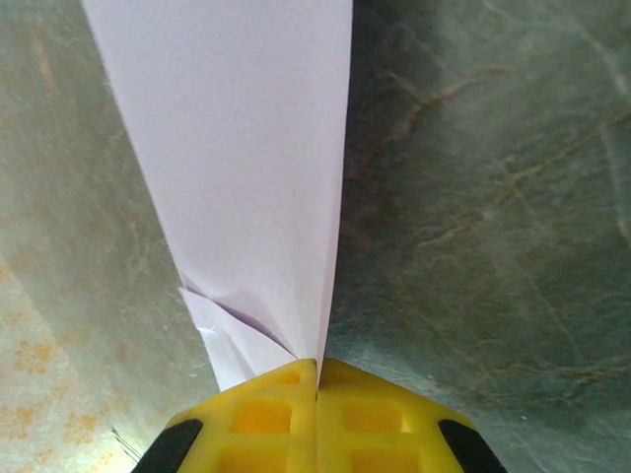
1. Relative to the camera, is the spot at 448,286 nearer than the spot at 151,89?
yep
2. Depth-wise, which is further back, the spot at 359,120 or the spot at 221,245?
the spot at 221,245
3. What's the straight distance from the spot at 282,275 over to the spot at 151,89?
about 0.065 m
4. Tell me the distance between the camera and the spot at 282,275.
about 0.107 m
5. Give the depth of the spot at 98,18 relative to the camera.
about 0.112 m
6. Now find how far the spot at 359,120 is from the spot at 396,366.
about 0.060 m
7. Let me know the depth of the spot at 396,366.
about 0.095 m
